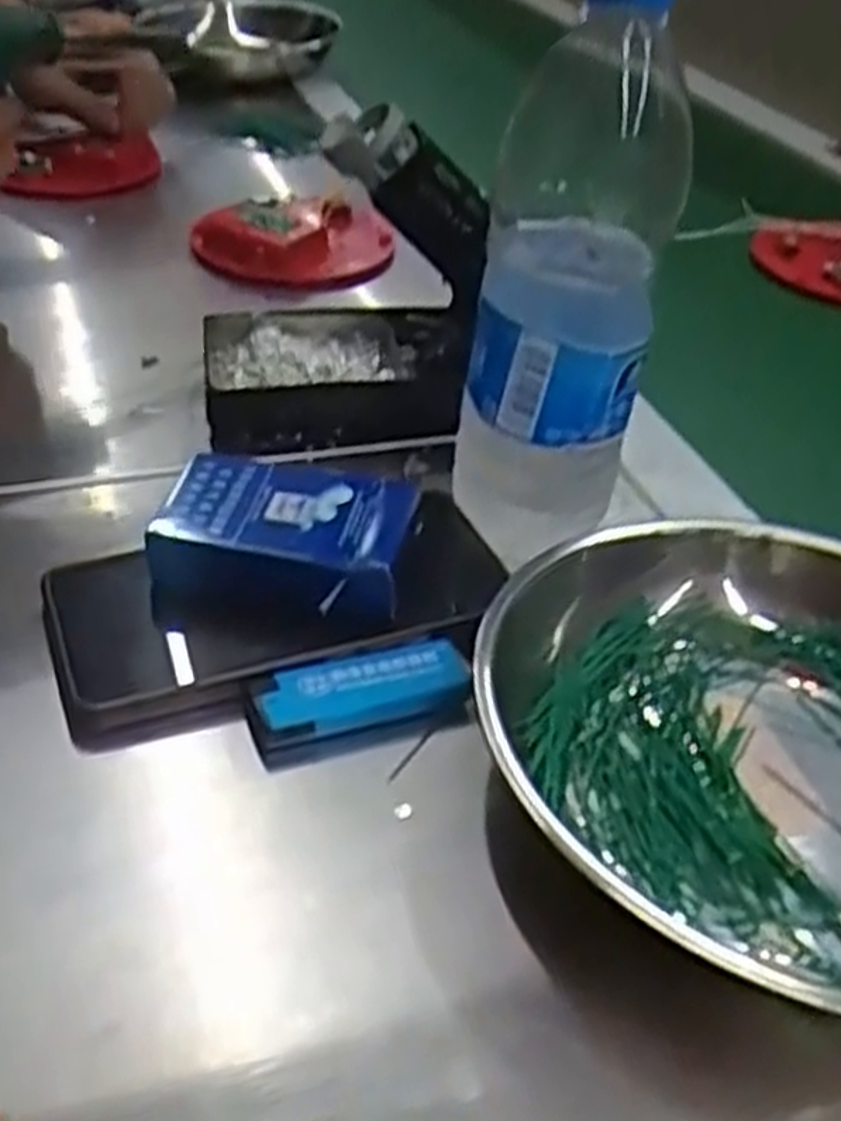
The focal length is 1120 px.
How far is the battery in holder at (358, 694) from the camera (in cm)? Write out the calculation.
Endpoints: (249, 728), (468, 662)
True size ≈ 7.7 cm
Size in the image = √((468 - 249)² + (728 - 662)²) = 229 px
Distance = focal length · true size / size in the image = 1120 · 7.7 / 229 = 37.7 cm
